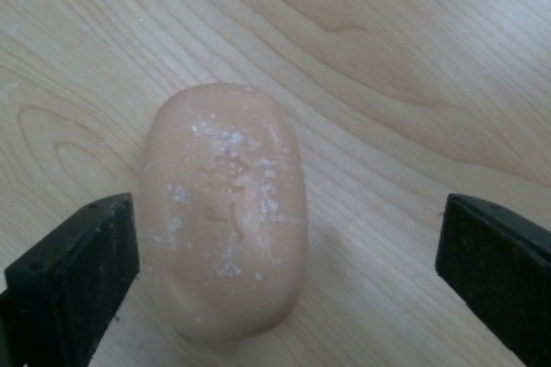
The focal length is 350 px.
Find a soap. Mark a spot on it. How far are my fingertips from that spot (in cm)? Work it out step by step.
Where the fingertips would meet: pixel (287, 211), depth ≈ 11.2 cm
Soap: pixel (221, 208), depth ≈ 11.4 cm
Ahead = object depth − fingertip depth = 11.4 − 11.2 = 0.2 cm
Right of the fingertips ≈ -2.1 cm
Down from the fingertips ≈ -0.1 cm
Total distance = √(ahead² + right² + down²) = √(0.2² + (-2.1)² + (-0.1)²) = 2.1 cm
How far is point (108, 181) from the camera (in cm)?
14.1
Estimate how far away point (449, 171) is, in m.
0.149
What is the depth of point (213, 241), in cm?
11.2
